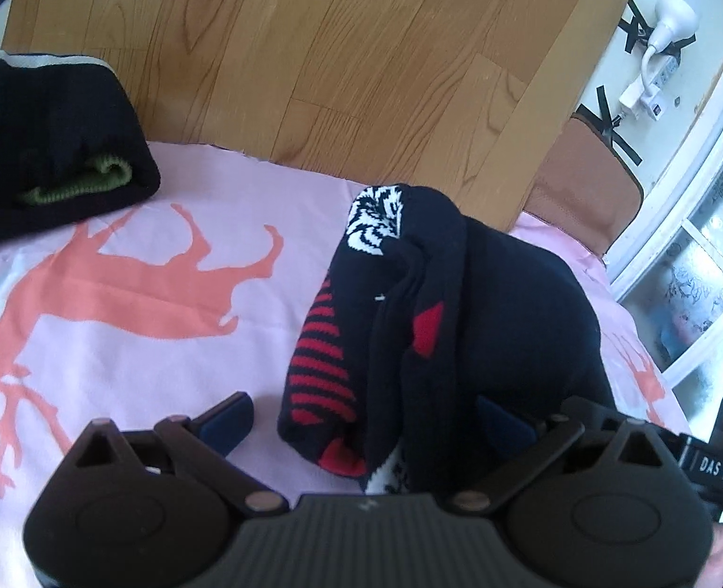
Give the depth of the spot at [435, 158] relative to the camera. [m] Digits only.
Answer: 0.410
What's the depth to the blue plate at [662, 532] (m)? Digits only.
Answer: blue plate not visible
